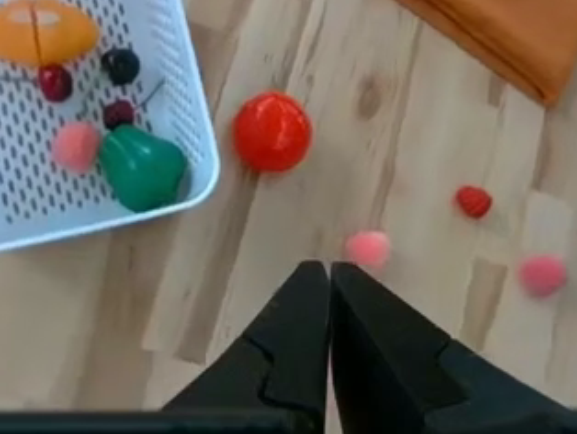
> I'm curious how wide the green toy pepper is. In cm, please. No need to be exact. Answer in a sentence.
Edge to edge, the green toy pepper spans 5 cm.
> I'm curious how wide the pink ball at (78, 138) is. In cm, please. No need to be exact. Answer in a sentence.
Edge to edge, the pink ball at (78, 138) spans 3 cm.
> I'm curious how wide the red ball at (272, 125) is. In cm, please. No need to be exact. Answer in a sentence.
Edge to edge, the red ball at (272, 125) spans 5 cm.
